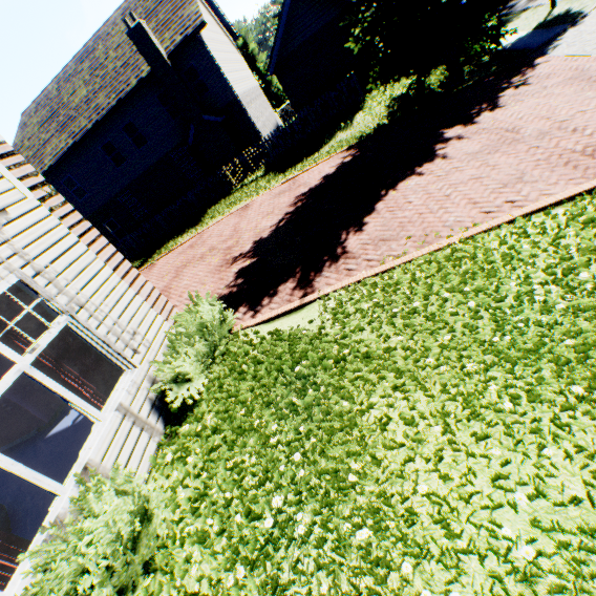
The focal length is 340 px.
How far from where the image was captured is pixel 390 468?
10.6 ft

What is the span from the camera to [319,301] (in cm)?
619

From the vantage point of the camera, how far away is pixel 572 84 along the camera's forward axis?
353 inches

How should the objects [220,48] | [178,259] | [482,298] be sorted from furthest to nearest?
[220,48], [178,259], [482,298]

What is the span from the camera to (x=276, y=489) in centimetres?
312

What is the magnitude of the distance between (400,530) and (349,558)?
1.55 feet

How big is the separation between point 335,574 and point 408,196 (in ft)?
24.8

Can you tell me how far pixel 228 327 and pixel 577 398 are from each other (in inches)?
200

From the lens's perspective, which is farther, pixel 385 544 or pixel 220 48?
pixel 220 48

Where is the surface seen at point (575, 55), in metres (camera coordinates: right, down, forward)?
(8.27, -7.21, 10.50)

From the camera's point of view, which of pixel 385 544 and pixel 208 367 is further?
pixel 208 367

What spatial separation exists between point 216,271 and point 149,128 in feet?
49.7

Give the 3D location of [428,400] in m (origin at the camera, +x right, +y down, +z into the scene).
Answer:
(1.44, 1.14, 3.71)

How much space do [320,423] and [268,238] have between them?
24.6 feet

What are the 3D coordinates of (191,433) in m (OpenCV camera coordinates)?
(-1.47, 1.89, 4.53)

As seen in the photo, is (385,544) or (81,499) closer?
(385,544)

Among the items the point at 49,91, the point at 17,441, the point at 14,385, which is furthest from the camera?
the point at 49,91

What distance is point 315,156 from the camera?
53.7 feet

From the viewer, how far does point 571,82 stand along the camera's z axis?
29.8ft

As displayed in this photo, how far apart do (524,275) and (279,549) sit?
4.41 m

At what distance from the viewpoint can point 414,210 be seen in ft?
24.4

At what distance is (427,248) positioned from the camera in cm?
602

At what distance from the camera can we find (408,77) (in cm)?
1445
